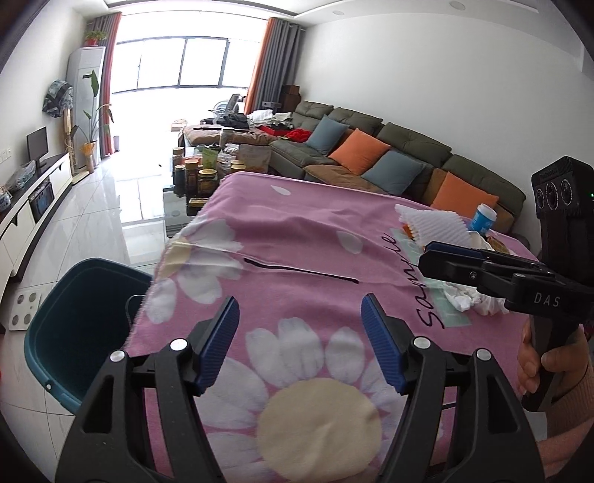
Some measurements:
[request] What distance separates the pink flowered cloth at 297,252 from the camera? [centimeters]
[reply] 23.9
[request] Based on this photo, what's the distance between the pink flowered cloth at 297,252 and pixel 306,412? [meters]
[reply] 0.159
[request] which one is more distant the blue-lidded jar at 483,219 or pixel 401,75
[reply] pixel 401,75
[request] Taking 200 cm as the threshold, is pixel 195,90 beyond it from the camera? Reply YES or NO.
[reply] YES
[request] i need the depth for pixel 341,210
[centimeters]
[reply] 34.6
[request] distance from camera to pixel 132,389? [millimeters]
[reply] 52
